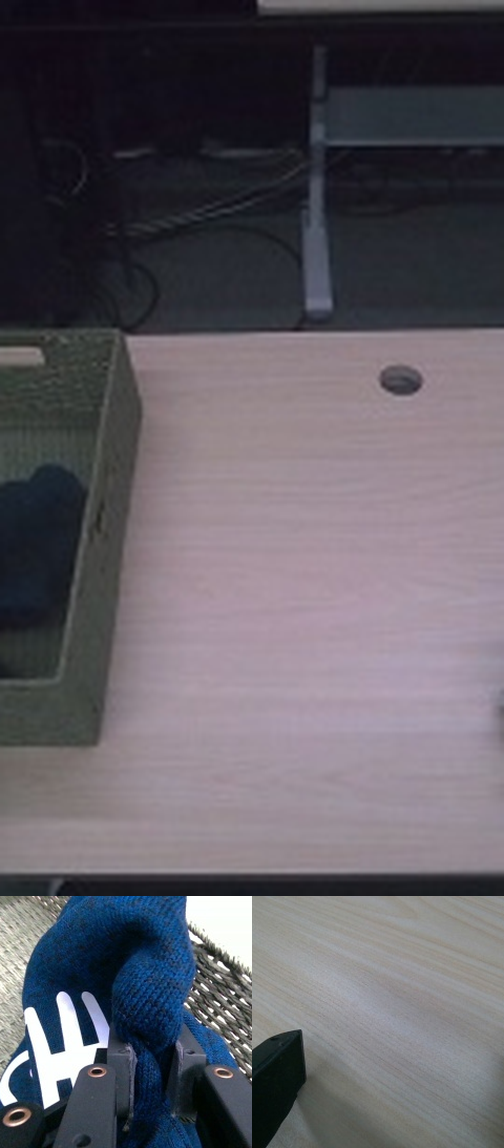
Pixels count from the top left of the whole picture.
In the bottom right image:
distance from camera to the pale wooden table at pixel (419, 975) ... 12.3 centimetres.
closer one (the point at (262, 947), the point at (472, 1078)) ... The point at (472, 1078).
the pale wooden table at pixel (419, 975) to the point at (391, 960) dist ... 1.9 centimetres.
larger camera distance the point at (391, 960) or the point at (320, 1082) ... The point at (391, 960).
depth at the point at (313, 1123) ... 9.2 centimetres.
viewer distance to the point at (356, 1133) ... 9.0 centimetres.
